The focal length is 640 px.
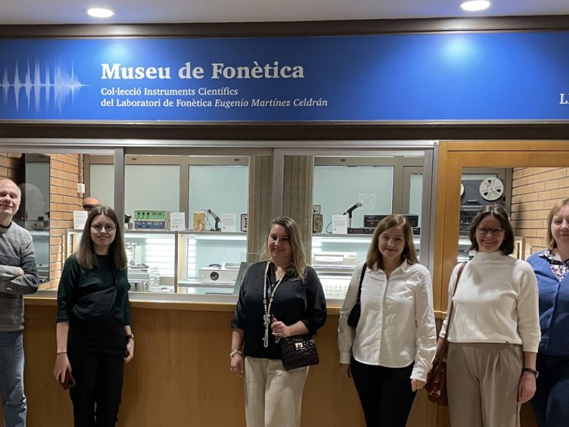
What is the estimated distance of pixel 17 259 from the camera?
370 cm

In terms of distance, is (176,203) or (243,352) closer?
(243,352)

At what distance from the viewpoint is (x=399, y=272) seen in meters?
3.57

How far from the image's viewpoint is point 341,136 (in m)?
4.12

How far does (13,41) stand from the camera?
4.15m

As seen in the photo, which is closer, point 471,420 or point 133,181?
point 471,420

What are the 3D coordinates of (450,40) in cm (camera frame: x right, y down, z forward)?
(99, -104, 411)

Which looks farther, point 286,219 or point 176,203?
point 176,203

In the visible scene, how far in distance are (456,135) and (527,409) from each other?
1696mm

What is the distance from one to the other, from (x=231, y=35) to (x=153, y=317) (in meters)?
1.85

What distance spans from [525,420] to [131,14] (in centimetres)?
343

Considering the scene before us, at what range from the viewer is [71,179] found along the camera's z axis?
14.4 feet

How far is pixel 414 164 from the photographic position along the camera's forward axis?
4.15 meters

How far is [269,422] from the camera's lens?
11.5ft

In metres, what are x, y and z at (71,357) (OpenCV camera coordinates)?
(-1.26, 0.85, 3.62)

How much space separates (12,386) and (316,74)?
106 inches

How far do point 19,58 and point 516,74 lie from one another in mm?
3106

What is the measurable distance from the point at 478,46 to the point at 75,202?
2.79 meters

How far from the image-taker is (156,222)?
4393mm

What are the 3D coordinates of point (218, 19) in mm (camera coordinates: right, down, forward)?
(-422, -1210, 4130)

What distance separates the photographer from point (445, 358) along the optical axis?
362cm
